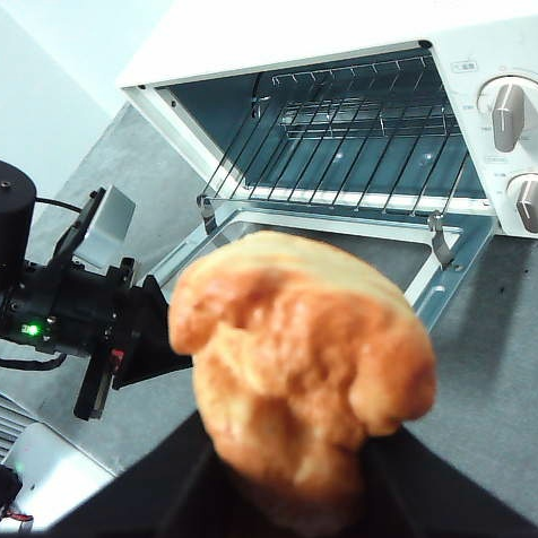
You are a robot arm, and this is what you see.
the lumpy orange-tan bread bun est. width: 4.1 centimetres
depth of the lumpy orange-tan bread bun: 7.9 centimetres
